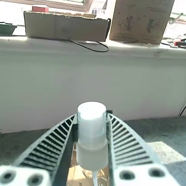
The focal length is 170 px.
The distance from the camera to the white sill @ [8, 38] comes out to 360 millimetres.
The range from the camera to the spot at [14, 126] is 484 millimetres.
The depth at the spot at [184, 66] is 612 millimetres.
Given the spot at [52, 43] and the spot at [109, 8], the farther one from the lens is the spot at [109, 8].
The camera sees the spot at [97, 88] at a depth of 528 millimetres.
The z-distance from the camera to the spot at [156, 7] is 504 millimetres.
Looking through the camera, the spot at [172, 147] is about 532 millimetres away.
